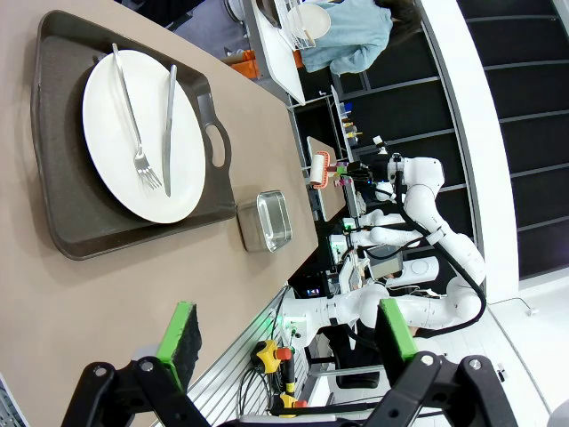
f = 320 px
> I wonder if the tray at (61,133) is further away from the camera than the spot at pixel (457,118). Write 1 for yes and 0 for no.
0
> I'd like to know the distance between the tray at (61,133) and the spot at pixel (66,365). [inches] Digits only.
9.5
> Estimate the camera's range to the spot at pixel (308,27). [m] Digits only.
1.605
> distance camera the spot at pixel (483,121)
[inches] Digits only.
154.9
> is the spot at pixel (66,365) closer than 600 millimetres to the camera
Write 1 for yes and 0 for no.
1
